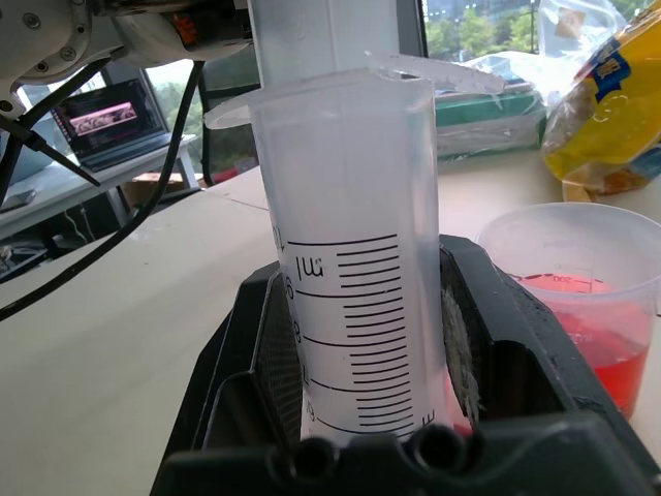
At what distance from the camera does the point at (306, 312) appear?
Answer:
Approximately 86 mm.
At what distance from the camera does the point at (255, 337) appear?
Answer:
Approximately 70 mm.
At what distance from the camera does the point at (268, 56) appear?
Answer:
Approximately 78 mm.
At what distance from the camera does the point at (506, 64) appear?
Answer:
Approximately 453 mm.
